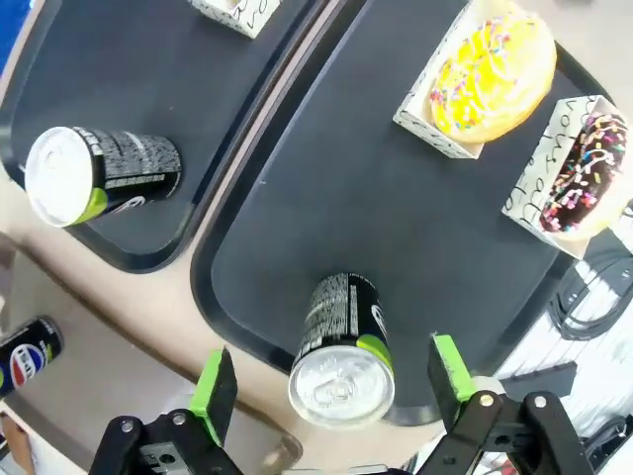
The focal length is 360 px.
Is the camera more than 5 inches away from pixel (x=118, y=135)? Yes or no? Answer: Yes
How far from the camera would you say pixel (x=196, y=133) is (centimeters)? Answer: 24.8 centimeters
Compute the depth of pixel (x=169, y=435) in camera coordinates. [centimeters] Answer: 9.2 centimeters
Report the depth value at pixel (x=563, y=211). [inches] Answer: 7.0 inches
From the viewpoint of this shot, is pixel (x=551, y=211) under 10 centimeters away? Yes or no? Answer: No
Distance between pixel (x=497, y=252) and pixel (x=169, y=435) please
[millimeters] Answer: 254 millimeters
